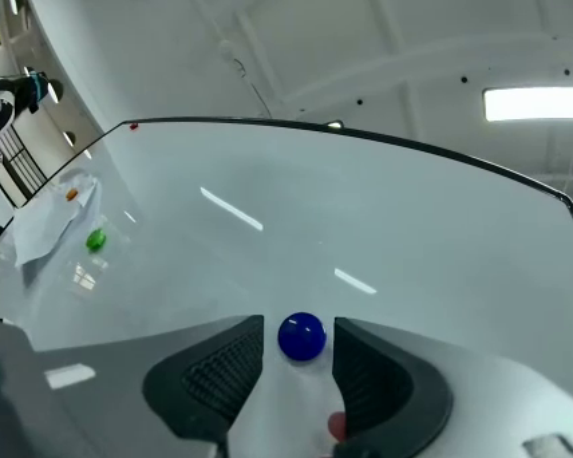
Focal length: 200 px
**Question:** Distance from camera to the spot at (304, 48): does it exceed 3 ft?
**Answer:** yes

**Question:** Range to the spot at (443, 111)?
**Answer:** 4.6 ft

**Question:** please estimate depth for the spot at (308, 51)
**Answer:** 5.4 ft

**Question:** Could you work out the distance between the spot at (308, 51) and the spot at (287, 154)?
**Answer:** 7.2 ft

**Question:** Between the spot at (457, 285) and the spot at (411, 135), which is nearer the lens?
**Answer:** the spot at (457, 285)

